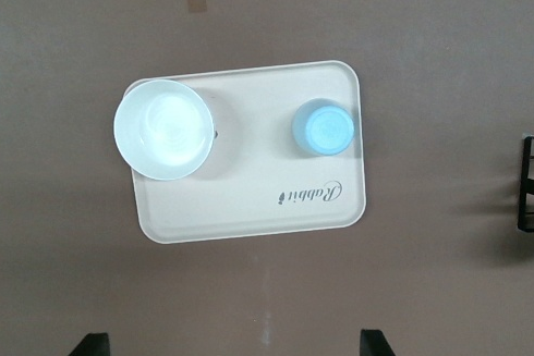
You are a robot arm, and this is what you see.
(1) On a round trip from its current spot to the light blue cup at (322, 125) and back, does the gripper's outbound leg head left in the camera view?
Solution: No.
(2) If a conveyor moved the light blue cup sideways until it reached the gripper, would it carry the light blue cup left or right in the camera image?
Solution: Left.
